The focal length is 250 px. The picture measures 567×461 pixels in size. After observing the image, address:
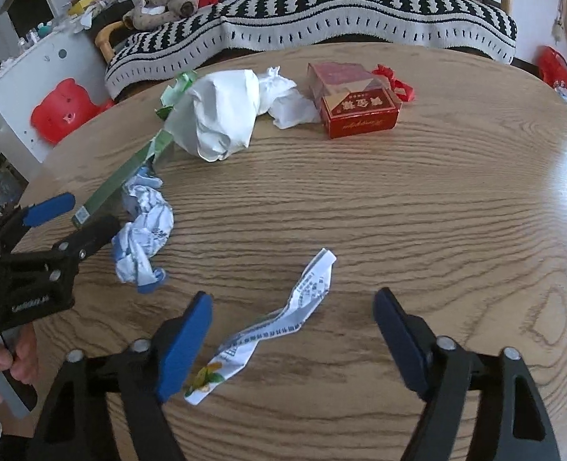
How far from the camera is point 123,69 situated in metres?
0.70

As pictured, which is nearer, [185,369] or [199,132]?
[185,369]

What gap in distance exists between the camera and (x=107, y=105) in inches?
32.33

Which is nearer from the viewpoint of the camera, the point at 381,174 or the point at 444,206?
the point at 444,206

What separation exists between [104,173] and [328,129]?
0.27m

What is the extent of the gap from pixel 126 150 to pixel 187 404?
0.930 feet

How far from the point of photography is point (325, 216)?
0.15 m

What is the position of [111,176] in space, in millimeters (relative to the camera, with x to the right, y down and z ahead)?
(-128, -40, 152)

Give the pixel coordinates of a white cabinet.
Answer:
(25, 83)

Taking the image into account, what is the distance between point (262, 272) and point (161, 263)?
0.08 meters

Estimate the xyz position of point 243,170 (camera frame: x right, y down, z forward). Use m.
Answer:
(-0.031, -0.046, 0.188)

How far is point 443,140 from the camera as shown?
6.46 inches

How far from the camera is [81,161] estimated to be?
295 mm

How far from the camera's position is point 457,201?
0.14m

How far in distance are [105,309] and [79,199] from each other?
17.7cm

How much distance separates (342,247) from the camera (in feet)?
0.46

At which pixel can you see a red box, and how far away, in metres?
(354, 99), 0.168 metres

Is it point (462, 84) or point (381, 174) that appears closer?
point (381, 174)

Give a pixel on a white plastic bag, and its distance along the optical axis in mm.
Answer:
[222, 116], 148 mm

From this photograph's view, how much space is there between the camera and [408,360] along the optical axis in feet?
0.23

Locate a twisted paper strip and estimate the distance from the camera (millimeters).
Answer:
[276,325], 109 millimeters
